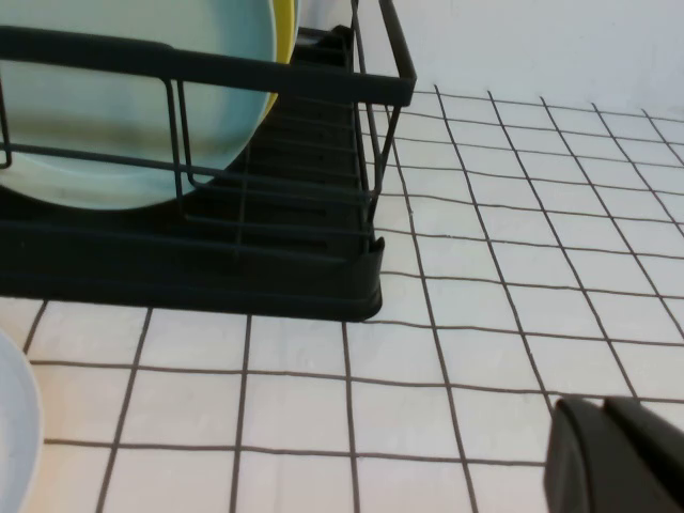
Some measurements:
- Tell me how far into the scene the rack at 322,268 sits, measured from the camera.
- 371 millimeters
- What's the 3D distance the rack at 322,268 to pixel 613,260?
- 227 millimeters
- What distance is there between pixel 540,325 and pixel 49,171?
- 300 millimeters
